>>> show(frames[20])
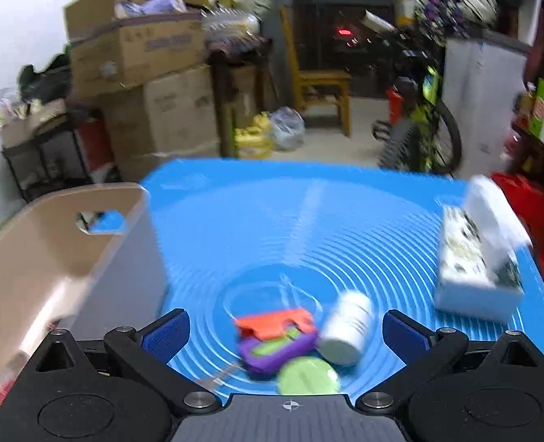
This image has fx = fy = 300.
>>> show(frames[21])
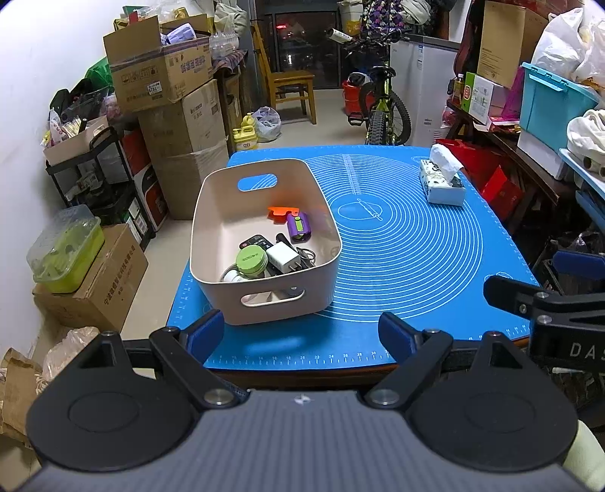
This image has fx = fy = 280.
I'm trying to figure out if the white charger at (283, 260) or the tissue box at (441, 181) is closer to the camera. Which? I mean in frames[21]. The white charger.
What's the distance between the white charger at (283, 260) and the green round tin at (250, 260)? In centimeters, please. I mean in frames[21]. ~5.0 centimeters.
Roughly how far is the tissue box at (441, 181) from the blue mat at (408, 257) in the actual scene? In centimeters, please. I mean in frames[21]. ~22.8 centimeters.
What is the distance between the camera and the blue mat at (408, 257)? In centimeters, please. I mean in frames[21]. ~49.3 centimeters.
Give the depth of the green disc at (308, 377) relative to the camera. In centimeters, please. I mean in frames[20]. ~21.0 centimeters.
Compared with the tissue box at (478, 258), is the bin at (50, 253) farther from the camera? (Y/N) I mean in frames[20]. Y.
